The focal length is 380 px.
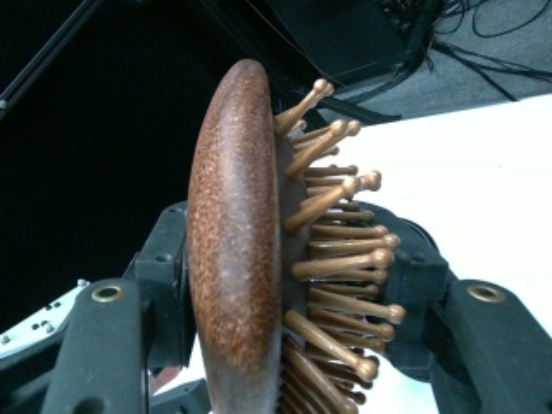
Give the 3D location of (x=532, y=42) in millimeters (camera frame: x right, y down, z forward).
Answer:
(835, -541, 1307)

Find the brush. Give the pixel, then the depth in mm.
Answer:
(238, 240), 65 mm

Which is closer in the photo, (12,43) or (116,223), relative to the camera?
(12,43)

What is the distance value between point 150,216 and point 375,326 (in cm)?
132.5

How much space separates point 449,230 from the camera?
35.1 cm

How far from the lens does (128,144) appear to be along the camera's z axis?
123.6 cm

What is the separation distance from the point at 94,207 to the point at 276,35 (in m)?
0.939

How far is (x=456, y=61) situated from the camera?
1.488 metres

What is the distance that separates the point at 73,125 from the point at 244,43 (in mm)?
681

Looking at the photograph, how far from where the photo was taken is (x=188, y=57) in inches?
54.64

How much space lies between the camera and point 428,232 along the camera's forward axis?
0.364m

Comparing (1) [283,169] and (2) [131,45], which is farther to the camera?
(2) [131,45]

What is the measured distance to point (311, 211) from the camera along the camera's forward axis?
0.082 metres

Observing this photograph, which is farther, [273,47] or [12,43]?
[273,47]

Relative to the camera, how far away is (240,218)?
0.216 feet

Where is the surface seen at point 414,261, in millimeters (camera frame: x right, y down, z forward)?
(28, 11, 80)

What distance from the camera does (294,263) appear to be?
0.081 metres
